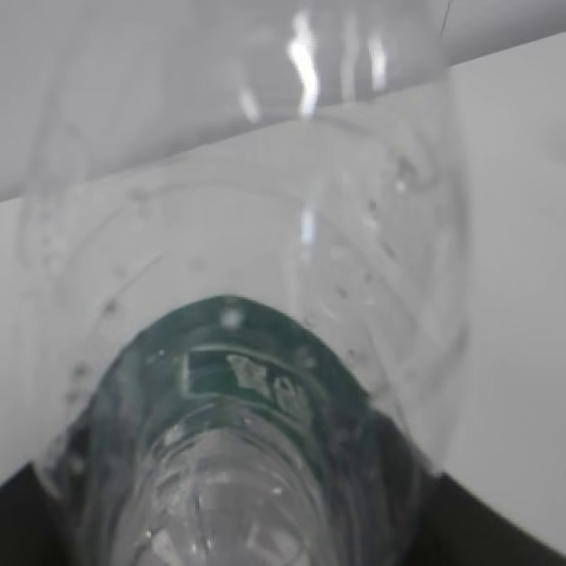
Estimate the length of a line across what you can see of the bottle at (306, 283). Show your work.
True span ≈ 20.2 cm
Opposite edges: (27, 283), (465, 283)
Span in the image = 465 - 27 = 438 px
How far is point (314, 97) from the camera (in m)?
0.415
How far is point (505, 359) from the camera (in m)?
0.237
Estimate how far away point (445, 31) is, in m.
0.464
